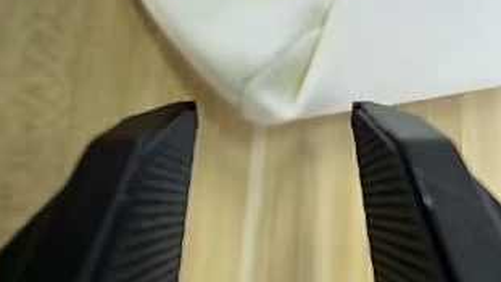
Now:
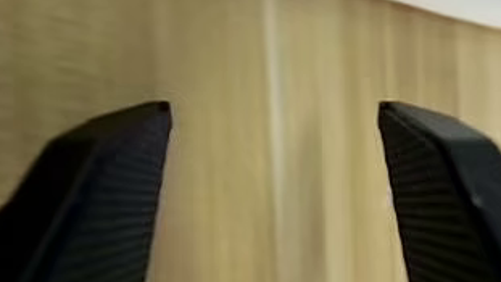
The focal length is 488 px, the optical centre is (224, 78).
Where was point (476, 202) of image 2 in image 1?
on the gripper
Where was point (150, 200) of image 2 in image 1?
on the gripper
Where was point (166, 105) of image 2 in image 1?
on the gripper
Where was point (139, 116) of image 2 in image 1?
on the gripper
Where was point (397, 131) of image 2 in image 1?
on the gripper
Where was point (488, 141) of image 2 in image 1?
on the gripper
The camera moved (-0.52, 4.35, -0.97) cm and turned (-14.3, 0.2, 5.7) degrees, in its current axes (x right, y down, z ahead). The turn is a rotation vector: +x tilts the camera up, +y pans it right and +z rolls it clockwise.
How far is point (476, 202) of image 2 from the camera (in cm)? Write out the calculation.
Same point in image 1: it moves with the camera, so can't triangulate
Estimated depth ~ 6.2 cm
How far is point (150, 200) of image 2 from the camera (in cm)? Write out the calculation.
Same point in image 1: it moves with the camera, so can't triangulate
Estimated depth ~ 8.5 cm
